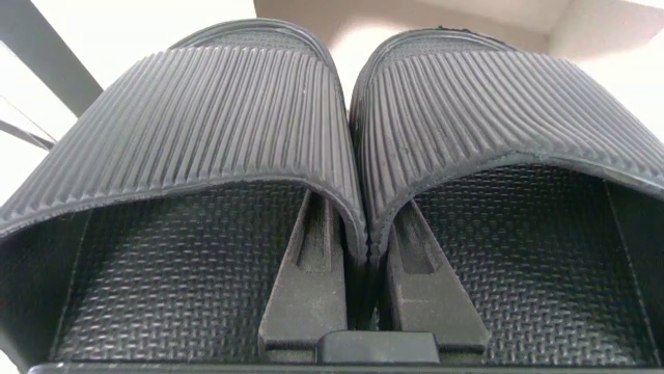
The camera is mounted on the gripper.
what depth is the point at (578,271) at
Answer in mm. Number only.
107

If I'm looking through this camera, how far away is the point at (500,236), in mm? Number only.
118

Is the camera more than 190 mm away from the point at (154,238)? (yes/no)
no

Judge whether the point at (478,236) lies more than 300 mm away from the camera. (yes/no)
no

Report the depth value at the point at (244,245). Answer in mm. Number only.
110

camera to the point at (377,29) distance pls
Answer in mm. Number only.
582

Distance of the point at (169,242) from camera < 80 mm? (yes/no)
no

what is distance between the point at (244,245) and the point at (169,242)
Answer in mm. Number only.
25

